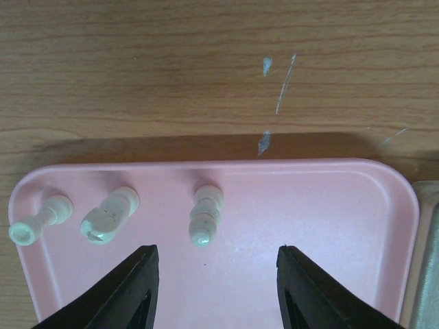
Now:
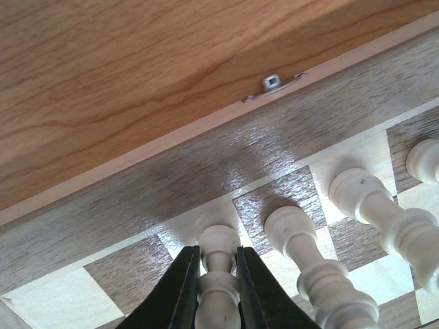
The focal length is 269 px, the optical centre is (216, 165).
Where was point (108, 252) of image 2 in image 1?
out of view
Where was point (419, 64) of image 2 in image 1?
out of view
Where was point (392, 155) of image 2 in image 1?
out of view
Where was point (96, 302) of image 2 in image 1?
out of view
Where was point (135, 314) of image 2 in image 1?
on the gripper
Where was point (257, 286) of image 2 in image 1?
on the gripper
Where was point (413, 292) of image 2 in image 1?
out of view
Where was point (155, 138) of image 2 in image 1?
out of view
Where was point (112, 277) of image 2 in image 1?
out of view
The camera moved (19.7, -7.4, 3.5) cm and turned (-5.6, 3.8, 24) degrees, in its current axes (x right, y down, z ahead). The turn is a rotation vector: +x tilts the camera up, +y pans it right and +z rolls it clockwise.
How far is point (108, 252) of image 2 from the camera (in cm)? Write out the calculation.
In image 1: out of view, so can't triangulate
Estimated depth ≈ 9.9 cm
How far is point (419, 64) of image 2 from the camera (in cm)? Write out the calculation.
In image 1: out of view, so can't triangulate
Estimated depth ≈ 8.9 cm
